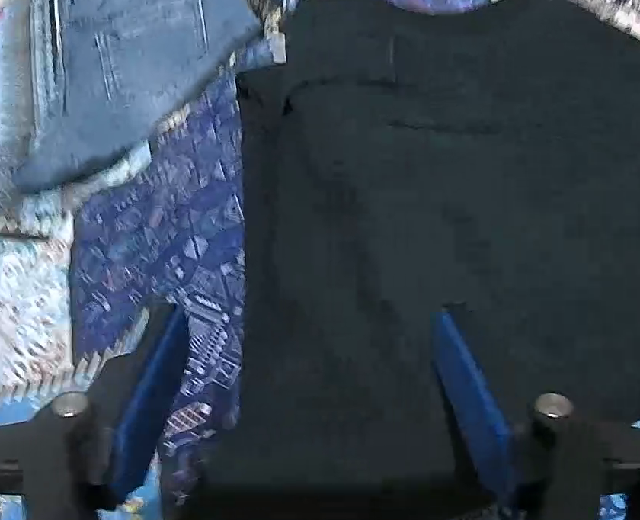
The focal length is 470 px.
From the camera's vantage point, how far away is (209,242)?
0.209 meters

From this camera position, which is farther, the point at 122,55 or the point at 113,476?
the point at 122,55

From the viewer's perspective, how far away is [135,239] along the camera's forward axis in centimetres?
27.3

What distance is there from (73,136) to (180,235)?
217mm

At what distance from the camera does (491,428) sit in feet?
0.238

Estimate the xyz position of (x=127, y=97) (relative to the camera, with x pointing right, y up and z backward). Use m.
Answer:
(-0.173, 0.141, -0.376)

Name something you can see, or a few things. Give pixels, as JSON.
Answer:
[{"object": "pants", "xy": [499, 197]}, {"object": "quilt", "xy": [155, 251]}]

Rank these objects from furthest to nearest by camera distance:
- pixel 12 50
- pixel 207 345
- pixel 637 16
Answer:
1. pixel 12 50
2. pixel 637 16
3. pixel 207 345

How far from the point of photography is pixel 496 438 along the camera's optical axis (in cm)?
7.0

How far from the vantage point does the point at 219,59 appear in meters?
0.334

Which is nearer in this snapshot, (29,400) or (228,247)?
(228,247)

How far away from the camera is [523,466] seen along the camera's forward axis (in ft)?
0.207

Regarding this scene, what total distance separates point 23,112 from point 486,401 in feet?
1.609

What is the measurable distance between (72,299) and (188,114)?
0.156m

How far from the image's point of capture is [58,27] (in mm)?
423

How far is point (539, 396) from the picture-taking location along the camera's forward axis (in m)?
0.075

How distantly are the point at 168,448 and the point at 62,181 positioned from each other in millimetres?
279

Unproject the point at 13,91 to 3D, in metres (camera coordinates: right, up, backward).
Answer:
(-0.330, 0.168, -0.398)
